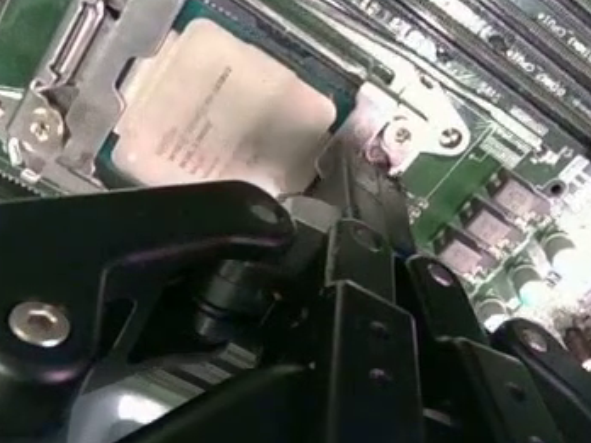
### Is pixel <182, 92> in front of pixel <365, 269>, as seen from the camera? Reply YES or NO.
NO

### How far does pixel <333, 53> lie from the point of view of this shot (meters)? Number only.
0.153

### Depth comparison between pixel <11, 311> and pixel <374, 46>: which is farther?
pixel <374, 46>

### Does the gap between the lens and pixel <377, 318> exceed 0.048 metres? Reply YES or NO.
YES

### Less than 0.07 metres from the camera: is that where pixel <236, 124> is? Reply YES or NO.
NO

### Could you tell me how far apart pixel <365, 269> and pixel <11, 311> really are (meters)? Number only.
0.060

